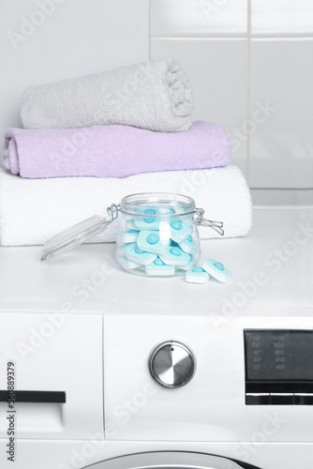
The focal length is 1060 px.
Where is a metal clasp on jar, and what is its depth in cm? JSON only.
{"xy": [208, 221], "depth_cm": 147.7}
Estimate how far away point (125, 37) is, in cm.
184.3
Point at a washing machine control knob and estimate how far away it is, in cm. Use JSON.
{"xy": [171, 364], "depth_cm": 126.6}
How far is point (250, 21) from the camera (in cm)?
183.2
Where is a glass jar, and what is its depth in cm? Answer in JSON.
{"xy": [146, 234], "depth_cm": 139.7}
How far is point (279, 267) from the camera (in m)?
1.44
